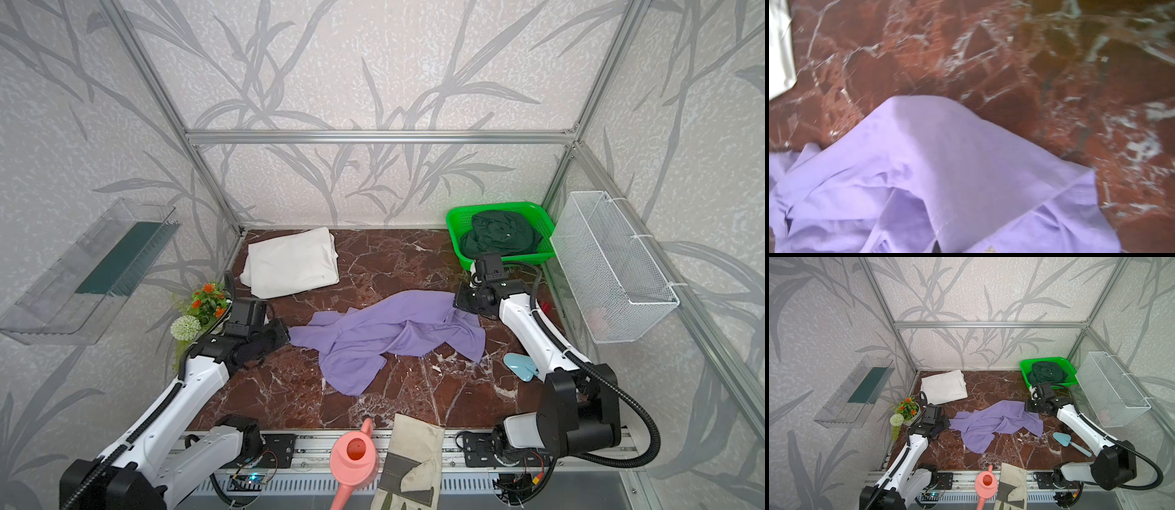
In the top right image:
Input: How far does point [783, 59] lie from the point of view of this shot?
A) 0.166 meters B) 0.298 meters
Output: B
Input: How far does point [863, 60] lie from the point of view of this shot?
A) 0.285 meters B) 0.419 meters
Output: A
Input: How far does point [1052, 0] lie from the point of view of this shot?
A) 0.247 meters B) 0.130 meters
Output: A
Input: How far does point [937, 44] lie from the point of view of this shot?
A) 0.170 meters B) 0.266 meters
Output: B
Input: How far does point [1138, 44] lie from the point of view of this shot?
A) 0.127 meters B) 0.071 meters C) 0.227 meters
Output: C
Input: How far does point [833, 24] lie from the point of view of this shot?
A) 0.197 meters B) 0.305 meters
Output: B
